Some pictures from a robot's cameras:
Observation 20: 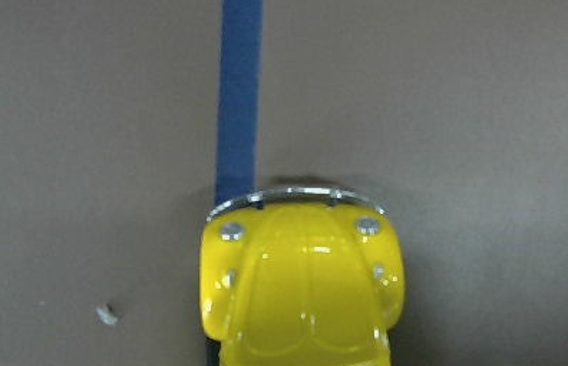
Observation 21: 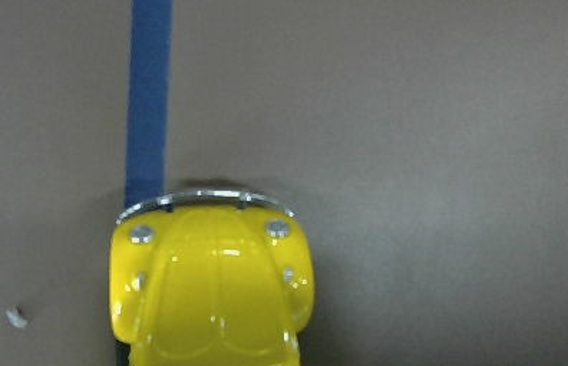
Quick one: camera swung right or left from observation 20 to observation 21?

right

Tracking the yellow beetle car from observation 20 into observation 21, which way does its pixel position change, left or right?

left

